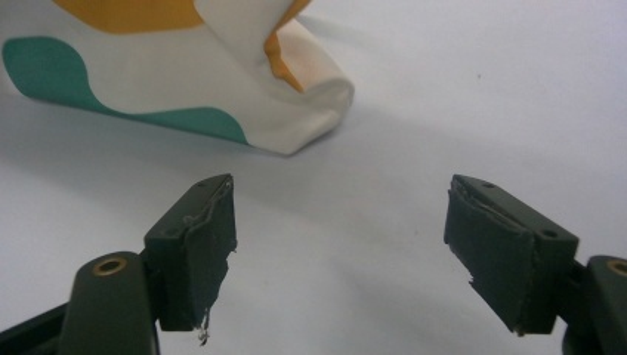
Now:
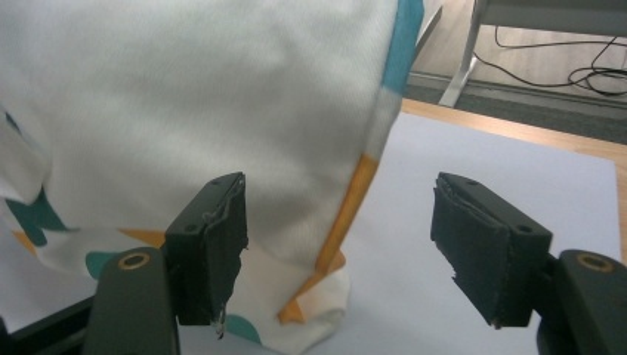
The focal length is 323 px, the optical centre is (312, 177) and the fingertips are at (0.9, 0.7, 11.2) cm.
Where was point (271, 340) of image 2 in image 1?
[260, 135]
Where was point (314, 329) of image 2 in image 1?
[314, 116]
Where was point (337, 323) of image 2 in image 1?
[342, 115]
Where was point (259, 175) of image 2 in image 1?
out of view
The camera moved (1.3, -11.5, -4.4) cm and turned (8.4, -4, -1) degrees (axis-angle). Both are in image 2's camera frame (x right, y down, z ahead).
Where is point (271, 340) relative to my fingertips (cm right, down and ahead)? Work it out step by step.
Match in image 1: (260, 135)
Lens distortion: small
Corrected for the turn = (260, 135) rotated by (-8.4, 4, 1) degrees = (284, 182)
Shift in y = 182 - 340 = -158 px
Pixels from centre = 182 - 177 = 5 px
Depth = (focal length * move down - pixels from centre * move ahead) / shift = (323 * (-11.5) - 5 * (-4.4)) / (-158) = (-3714.5 - (-22)) / (-158) = -3692.5 / (-158) = 23.4 cm
Right of the camera ≈ -3.0 cm
Down from the camera ≈ 12.0 cm
Offset = (right, down, depth) - fingertips = (-3.0, 12.0, 23.4) - (0.9, 0.7, 11.2) = (-3.9, 11.3, 12.2) cm
Is that point where the fingertips would close? no
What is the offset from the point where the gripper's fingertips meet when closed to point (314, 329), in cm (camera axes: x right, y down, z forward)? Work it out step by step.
Match in image 1: (314, 116)
Lens distortion: small
Corrected for the turn = (314, 116) rotated by (-8.4, 4, 1) degrees = (337, 164)
Shift in y = 164 - 329 = -165 px
Pixels from centre = 164 - 177 = -13 px
Depth = (focal length * move down - pixels from centre * move ahead) / shift = (323 * (-11.5) - (-13) * (-4.4)) / (-165) = (-3714.5 - 57.2) / (-165) = -3771.7 / (-165) = 22.9 cm
Right of the camera = (x - centre x) * depth / focal length = (314 - 312) * 22.9 / 323 = 0.1 cm
Down from the camera = (y - centre y) * depth / focal length = (329 - 177) * 22.9 / 323 = 10.8 cm
Offset = (right, down, depth) - fingertips = (0.1, 10.8, 22.9) - (0.9, 0.7, 11.2) = (-0.8, 10.1, 11.7) cm
Is that point where the fingertips would close? no
